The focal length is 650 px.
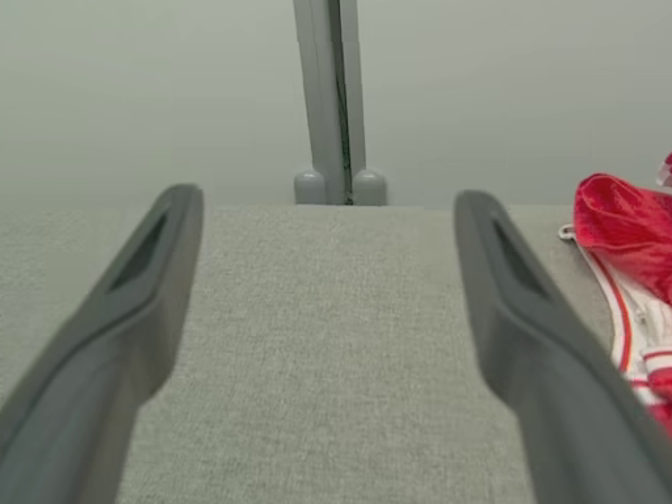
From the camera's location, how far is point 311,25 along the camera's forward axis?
0.664 metres

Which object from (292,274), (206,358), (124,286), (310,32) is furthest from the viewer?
(310,32)

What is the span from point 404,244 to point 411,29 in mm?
326

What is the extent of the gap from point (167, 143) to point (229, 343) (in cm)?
49.5

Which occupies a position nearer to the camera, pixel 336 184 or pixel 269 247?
pixel 269 247

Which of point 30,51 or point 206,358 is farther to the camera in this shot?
point 30,51

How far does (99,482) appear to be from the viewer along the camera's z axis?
70 millimetres

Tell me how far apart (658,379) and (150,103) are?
0.631 m

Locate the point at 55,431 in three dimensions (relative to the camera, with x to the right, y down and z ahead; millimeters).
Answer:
(-28, 18, 67)

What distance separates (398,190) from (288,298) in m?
0.423

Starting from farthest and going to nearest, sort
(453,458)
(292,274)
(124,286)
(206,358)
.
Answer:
(292,274), (206,358), (453,458), (124,286)

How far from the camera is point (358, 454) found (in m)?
0.276

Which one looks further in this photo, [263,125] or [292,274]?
[263,125]

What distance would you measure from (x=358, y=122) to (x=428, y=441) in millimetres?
496

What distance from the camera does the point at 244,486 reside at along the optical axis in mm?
267

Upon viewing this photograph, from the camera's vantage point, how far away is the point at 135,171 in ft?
2.642

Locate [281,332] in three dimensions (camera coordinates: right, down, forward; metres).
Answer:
(-0.029, 0.041, 0.342)

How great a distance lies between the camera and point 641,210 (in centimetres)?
36.4

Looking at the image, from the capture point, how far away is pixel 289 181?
77.8 centimetres

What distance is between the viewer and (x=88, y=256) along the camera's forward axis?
427 millimetres

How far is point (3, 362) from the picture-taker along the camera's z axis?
337 millimetres

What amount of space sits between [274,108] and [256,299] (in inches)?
15.92

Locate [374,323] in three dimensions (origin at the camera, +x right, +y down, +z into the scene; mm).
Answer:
(20, 36, 344)
